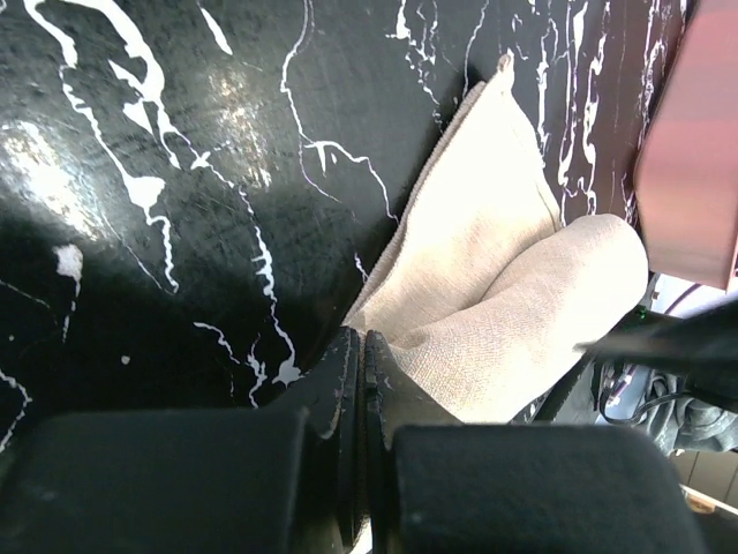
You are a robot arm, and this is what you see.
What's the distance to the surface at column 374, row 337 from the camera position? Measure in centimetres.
13.8
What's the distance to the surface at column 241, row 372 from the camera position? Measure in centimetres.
12.9
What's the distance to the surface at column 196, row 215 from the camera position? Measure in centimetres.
10.8
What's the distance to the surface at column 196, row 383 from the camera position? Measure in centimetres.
11.9
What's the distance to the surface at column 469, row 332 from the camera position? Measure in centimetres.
17.2
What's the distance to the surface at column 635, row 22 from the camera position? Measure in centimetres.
31.2
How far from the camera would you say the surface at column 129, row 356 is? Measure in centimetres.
10.4
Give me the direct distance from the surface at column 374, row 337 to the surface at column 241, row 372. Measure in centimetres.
4.0
